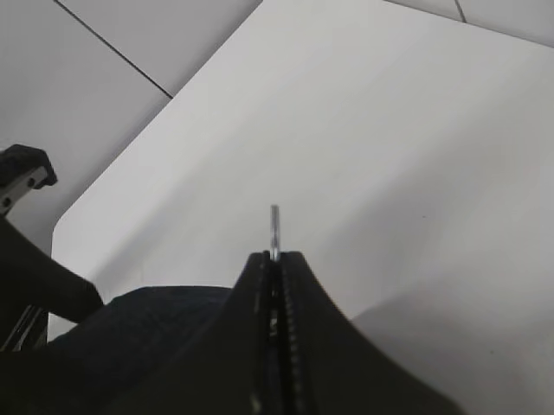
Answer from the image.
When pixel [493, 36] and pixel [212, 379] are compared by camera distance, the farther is pixel [493, 36].
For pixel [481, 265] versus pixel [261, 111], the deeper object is pixel [261, 111].
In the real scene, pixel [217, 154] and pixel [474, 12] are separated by 32.2 cm, point to point.
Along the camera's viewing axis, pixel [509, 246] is 26.8 cm out.
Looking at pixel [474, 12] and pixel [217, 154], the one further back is pixel [217, 154].
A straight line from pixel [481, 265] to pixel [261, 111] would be 33.6 cm long.
